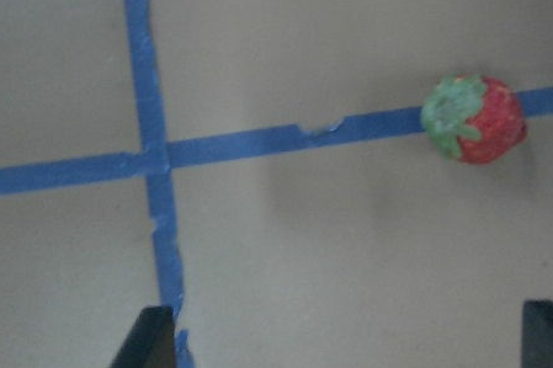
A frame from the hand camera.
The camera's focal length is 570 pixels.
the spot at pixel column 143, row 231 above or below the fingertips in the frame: above
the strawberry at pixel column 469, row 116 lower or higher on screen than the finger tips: higher
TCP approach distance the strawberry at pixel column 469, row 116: 0.031 m
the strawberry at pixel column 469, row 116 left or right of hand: right
